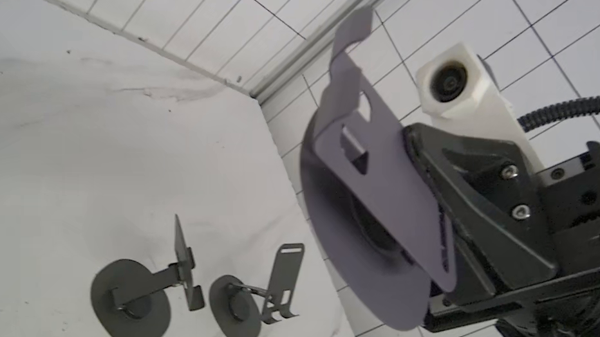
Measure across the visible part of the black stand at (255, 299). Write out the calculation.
Actual span ≈ 10.2 cm
Edges: (216, 320), (296, 279)
Apparent span = √((296 - 216)² + (320 - 279)²) = 90 px
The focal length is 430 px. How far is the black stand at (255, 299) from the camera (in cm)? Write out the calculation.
Distance from the camera = focal length · actual span / apparent span = 430 · 10.2 / 90 = 48.7 cm
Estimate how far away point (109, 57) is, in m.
0.566
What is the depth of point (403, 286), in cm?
15.8
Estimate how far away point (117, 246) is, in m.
0.437
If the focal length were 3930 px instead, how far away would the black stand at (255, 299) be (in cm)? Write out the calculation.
Distance from the camera = focal length · actual span / apparent span = 3930 · 10.2 / 90 = 445.4 cm
